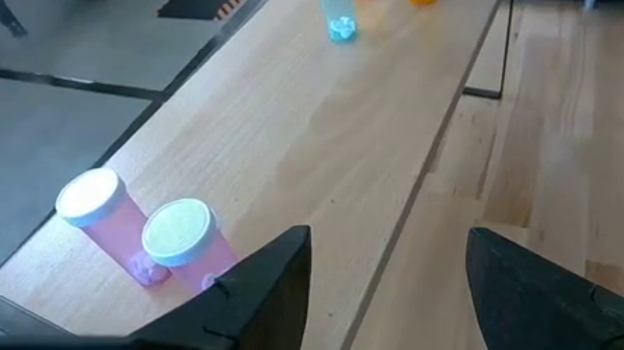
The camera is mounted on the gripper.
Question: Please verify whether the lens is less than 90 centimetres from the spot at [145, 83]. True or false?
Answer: false

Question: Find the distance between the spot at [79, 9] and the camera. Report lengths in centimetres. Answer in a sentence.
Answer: Relative to the camera, the spot at [79, 9] sits at a depth of 302 centimetres.

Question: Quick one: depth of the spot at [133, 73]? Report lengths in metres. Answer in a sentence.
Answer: From the viewpoint of this photo, the spot at [133, 73] is 2.35 metres away.

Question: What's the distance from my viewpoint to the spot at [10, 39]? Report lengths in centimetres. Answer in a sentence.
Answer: The spot at [10, 39] is at a depth of 288 centimetres.

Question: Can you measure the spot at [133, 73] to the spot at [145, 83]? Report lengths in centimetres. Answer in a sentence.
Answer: The distance of the spot at [133, 73] from the spot at [145, 83] is about 14 centimetres.

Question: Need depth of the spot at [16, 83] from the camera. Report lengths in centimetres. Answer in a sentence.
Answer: Along the camera's viewing axis, the spot at [16, 83] is 252 centimetres out.

